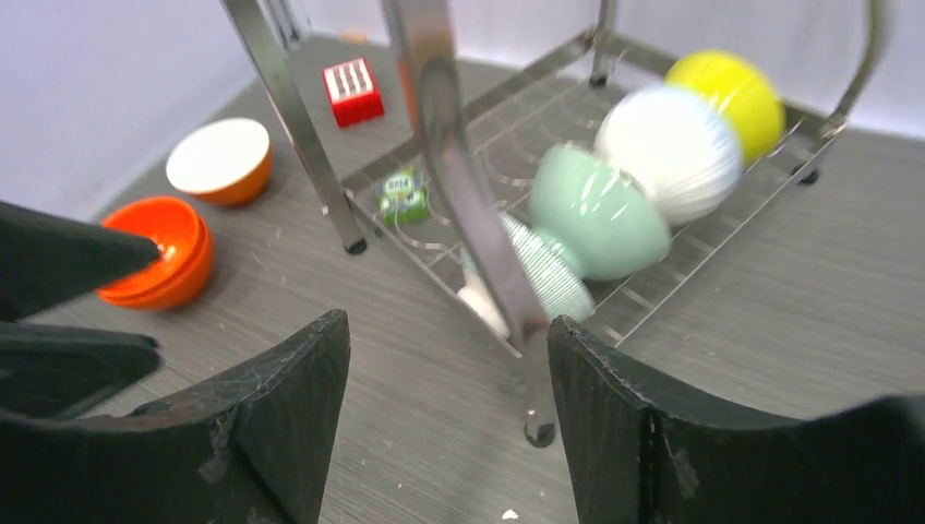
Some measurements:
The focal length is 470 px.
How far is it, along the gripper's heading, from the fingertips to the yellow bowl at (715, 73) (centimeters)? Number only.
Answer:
26.7
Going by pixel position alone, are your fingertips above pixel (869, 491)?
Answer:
yes
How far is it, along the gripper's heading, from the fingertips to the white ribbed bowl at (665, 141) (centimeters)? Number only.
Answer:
20.1
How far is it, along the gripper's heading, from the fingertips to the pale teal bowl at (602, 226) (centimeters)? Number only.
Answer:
14.1
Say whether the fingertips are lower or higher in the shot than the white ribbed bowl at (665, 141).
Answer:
lower
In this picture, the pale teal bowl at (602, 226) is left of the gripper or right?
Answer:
right
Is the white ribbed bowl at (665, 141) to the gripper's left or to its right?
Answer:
right
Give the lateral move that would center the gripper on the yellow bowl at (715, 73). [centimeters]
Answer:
20.5 right
